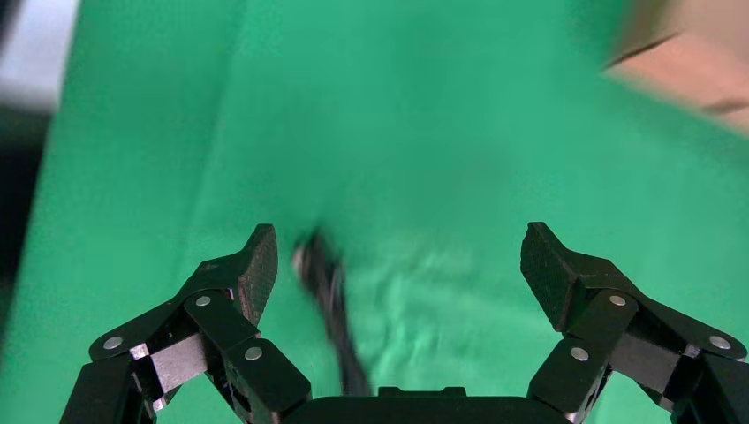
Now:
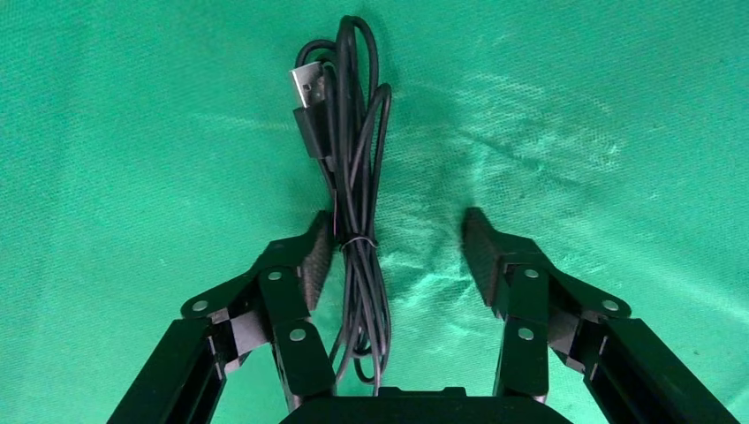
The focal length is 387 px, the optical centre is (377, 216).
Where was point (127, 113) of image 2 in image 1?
hidden
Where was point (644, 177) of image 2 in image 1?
[488, 257]
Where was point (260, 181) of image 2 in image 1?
[277, 305]
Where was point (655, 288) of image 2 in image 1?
[522, 319]
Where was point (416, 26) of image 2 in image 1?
[347, 209]
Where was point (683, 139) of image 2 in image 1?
[500, 233]
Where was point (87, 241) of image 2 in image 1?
hidden
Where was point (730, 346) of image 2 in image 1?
hidden
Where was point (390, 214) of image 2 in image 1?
[355, 308]
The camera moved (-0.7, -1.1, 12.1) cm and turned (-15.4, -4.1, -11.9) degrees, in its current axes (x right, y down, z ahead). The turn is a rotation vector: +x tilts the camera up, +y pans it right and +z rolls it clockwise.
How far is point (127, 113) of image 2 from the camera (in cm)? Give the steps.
In image 1: hidden, so can't triangulate
Depth by eye ≈ 13.9 cm
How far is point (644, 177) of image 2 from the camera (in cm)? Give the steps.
In image 1: (488, 257)
Lens distortion: small
With the camera's turn undone = (488, 257) rotated by (15.4, 4.1, 11.9) degrees = (518, 178)
Disparity in x = 518 - 644 = -126 px
Pixels from centre = 518 - 377 = 141 px
Depth = (focal length × move right - pixels from centre × move ahead) / disparity = (387 × (-0.7) - 141 × 12.1) / (-126) = (-270.9 - 1706.1) / (-126) = -1977 / (-126) = 15.7 cm
